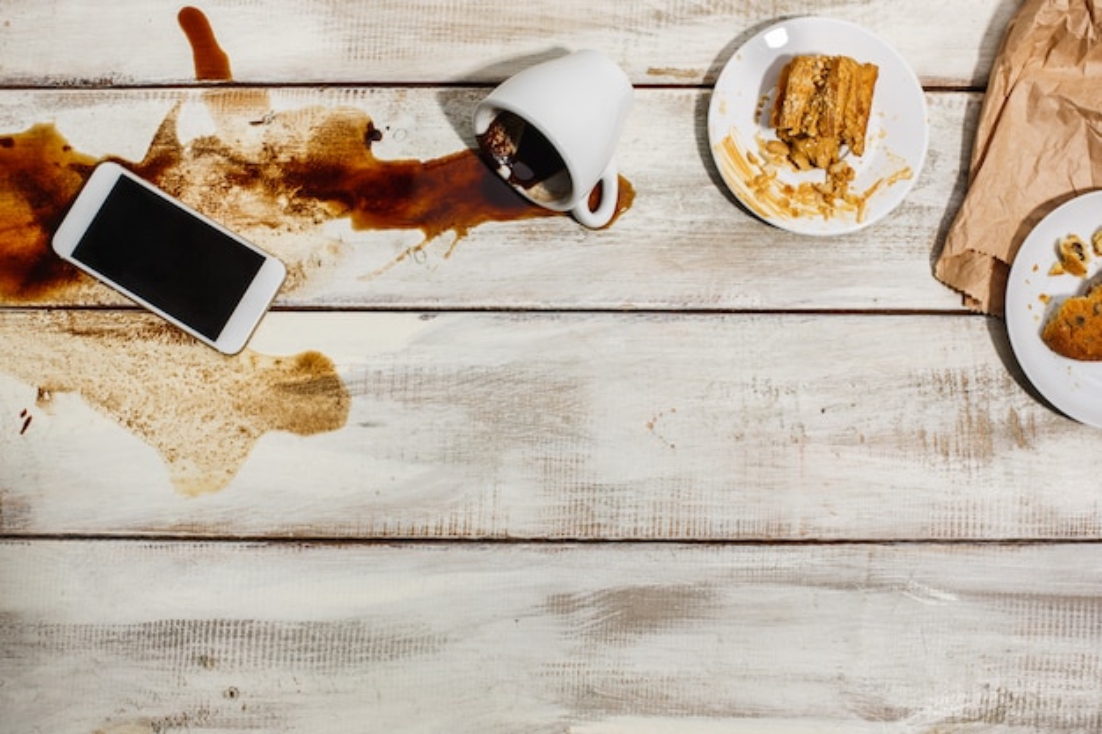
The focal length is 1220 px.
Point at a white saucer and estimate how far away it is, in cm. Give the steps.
Location: (882, 125)
Opposite edges: (719, 80), (925, 161)
Size in the image = √((925 - 719)² + (161 - 80)²) = 221 px
Actual size ≈ 14.2 cm
Distance = focal length · actual size / size in the image = 1220 · 14.2 / 221 = 78.4 cm
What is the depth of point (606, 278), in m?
0.81
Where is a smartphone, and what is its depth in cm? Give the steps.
Location: (169, 257)
Opposite edges: (74, 201), (263, 314)
Size in the image = √((263 - 74)² + (314 - 201)²) = 220 px
Actual size ≈ 14.3 cm
Distance = focal length · actual size / size in the image = 1220 · 14.3 / 220 = 79.3 cm
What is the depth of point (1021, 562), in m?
0.80
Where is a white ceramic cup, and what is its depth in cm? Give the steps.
Location: (569, 127)
Opposite edges: (550, 62), (595, 226)
Size in the image = √((595 - 550)² + (226 - 62)²) = 170 px
Actual size ≈ 9.9 cm
Distance = focal length · actual size / size in the image = 1220 · 9.9 / 170 = 71.0 cm
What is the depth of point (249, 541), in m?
0.80
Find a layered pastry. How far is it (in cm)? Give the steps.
Location: (822, 108)
Opposite edges: (798, 168), (847, 57)
Size in the image = √((847 - 798)² + (168 - 57)²) = 121 px
Actual size ≈ 7.6 cm
Distance = focal length · actual size / size in the image = 1220 · 7.6 / 121 = 76.6 cm
